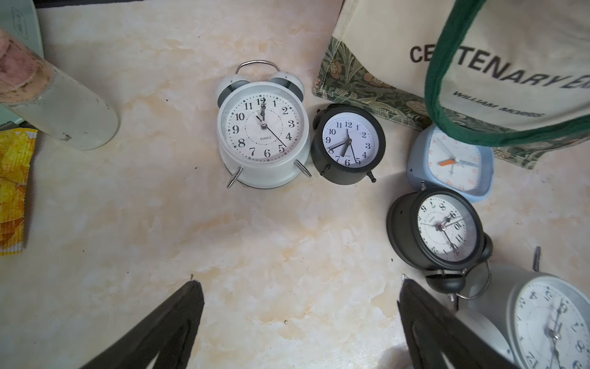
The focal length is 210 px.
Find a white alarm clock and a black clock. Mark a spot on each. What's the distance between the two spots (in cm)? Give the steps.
White alarm clock: at (263, 122), depth: about 23.1 cm
Black clock: at (349, 139), depth: about 25.5 cm
Gap across the image: about 10.3 cm
Depth gap = 25.5 - 23.1 = 2.4 cm
Total distance = sqrt(gap across the image^2 + depth gap^2) = sqrt(10.3^2 + 2.4^2) = 10.6 cm
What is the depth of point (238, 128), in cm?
22.9
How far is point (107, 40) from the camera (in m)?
0.298
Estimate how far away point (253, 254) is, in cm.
23.4
